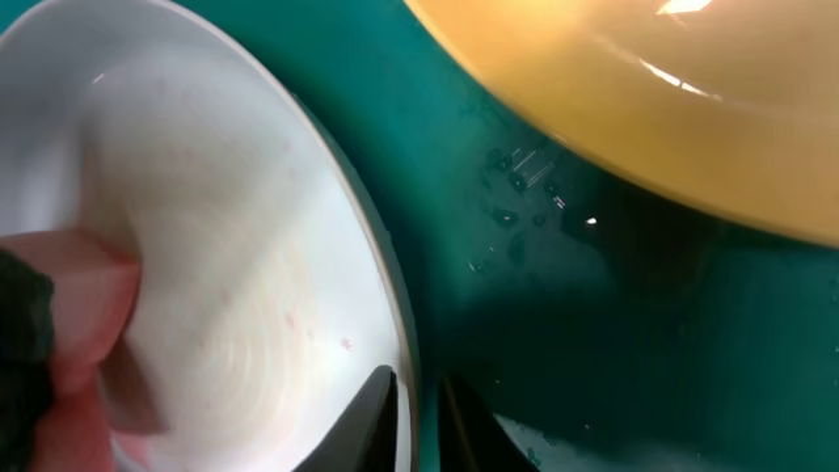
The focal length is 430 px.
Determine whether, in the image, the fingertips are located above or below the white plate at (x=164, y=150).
below
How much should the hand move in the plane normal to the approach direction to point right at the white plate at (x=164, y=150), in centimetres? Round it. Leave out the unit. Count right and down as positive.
[-8, -4]
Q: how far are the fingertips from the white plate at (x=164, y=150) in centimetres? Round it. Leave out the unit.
10
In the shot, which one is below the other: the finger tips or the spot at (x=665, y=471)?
the spot at (x=665, y=471)
